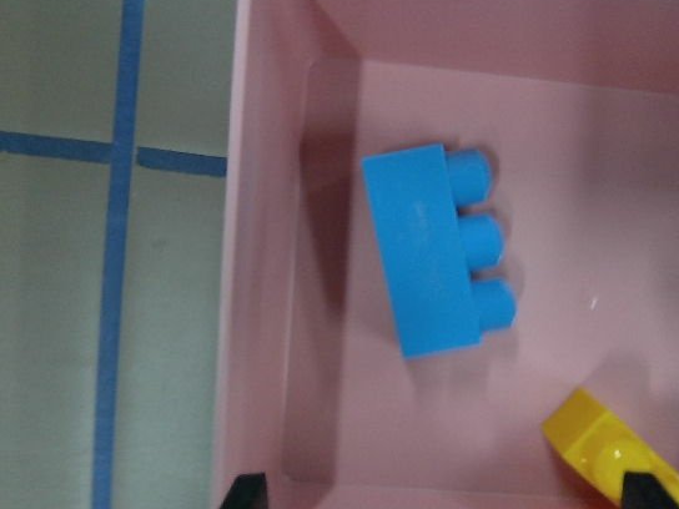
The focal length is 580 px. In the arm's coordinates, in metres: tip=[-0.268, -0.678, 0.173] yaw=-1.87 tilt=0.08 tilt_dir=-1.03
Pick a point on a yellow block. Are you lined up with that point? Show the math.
Yellow block: at (587, 433)
Spot straight below the gripper: (413, 365)
Gap right in the picture ~ 0.078 m
Gap up in the picture ~ -0.025 m
Picture right, in the arm's axes = (cos(yaw), sin(yaw)) = (cos(-1.87), sin(-1.87)) = (-0.295, -0.956)
Picture up, in the arm's axes = (-sin(yaw), cos(yaw)) = (0.956, -0.295)
Move = gap right * picture right + gap up * picture up = 0.078 * (-0.295, -0.956) + (-0.025) * (0.956, -0.295) = (-0.047, -0.067) m
Goal = tip + move = (-0.268, -0.678) + (-0.047, -0.067) = (-0.315, -0.745) m
Length of the move = sqrt((-0.047)**2 + (-0.067)**2) = 0.082 m
Lined up (within 0.02 m)? 0.082 >= 0.02, so no
